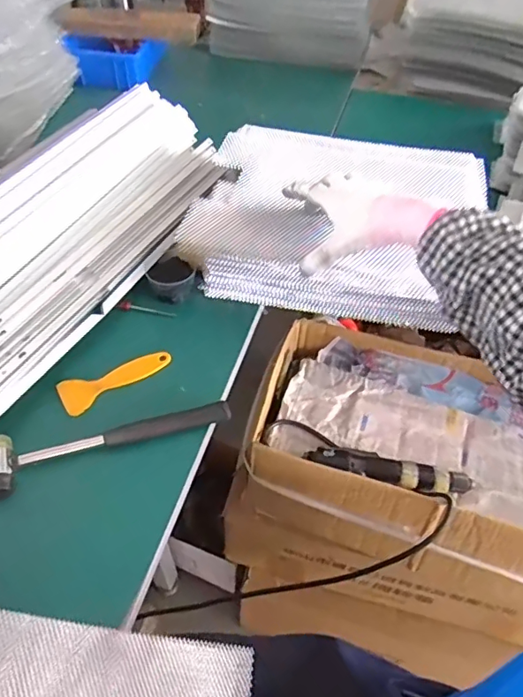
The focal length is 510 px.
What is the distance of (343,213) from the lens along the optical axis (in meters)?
0.537

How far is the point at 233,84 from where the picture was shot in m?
1.137

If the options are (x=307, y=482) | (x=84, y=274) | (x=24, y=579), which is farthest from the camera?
(x=307, y=482)

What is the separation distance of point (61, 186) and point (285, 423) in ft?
1.432

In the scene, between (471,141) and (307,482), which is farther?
(471,141)

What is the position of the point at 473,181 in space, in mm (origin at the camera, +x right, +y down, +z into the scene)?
(280, -222, 677)

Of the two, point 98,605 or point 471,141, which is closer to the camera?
point 98,605

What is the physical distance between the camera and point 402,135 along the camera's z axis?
1.093m

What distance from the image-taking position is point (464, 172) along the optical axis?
677 mm

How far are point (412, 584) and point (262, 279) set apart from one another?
525 mm

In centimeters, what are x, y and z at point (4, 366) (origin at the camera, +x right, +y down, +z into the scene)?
(-25.8, 1.8, 51.3)

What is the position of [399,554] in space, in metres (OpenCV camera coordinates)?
(0.180, 0.269, 0.666)

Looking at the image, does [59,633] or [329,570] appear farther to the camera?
[329,570]

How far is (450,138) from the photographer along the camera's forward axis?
103.9 cm

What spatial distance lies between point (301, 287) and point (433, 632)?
620 millimetres

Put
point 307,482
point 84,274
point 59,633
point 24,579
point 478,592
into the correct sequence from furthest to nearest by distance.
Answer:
point 478,592
point 307,482
point 84,274
point 24,579
point 59,633

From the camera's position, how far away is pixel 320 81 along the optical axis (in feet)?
3.643

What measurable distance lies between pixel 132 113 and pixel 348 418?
545mm

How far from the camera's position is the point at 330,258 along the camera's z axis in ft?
1.740

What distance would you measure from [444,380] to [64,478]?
579 millimetres

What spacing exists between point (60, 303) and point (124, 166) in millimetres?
237

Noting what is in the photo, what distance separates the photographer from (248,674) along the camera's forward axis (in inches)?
17.00

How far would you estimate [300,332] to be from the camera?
81.3cm
